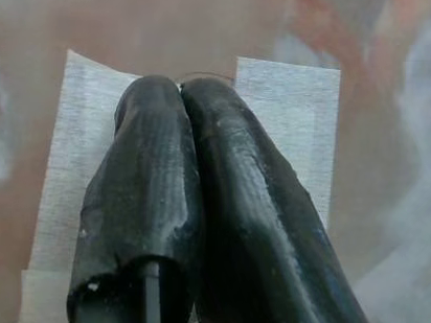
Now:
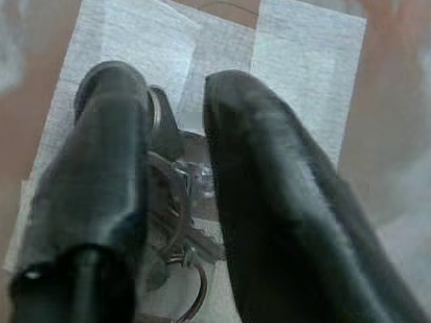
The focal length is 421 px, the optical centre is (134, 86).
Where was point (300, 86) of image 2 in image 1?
[283, 142]
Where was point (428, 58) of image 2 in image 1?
[402, 98]
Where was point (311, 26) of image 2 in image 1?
[287, 84]
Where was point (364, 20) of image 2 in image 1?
[338, 71]
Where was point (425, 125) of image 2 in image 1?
[407, 163]
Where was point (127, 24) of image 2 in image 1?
[108, 106]
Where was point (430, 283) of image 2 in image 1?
[430, 314]
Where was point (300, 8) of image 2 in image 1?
[275, 68]
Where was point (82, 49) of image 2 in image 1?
[66, 136]
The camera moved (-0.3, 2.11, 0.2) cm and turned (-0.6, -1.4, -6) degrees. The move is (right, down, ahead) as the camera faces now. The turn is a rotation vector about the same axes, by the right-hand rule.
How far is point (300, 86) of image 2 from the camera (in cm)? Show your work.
Match in image 1: (283, 142)
Lens distortion: small
With the camera's turn undone = (283, 142) rotated by (0.6, 1.4, 6) degrees = (288, 154)
Parallax in y = 154 - 86 = 68 px
Pixels from centre = 154 - 86 = 68 px
Depth = (focal length * move down - pixels from centre * move ahead) / parallax = (421 * 2.11 - 68 * 0.2) / 68 = (888.31 - 13.6) / 68 = 874.71 / 68 = 12.9 cm
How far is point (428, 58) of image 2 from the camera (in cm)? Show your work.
Match in image 1: (402, 98)
Lens distortion: small
With the camera's turn undone = (402, 98) rotated by (0.6, 1.4, 6) degrees = (414, 123)
Parallax in y = 123 - 58 = 65 px
Pixels from centre = 123 - 86 = 37 px
Depth = (focal length * move down - pixels from centre * move ahead) / parallax = (421 * 2.11 - 37 * 0.2) / 65 = (888.31 - 7.4) / 65 = 880.91 / 65 = 13.6 cm
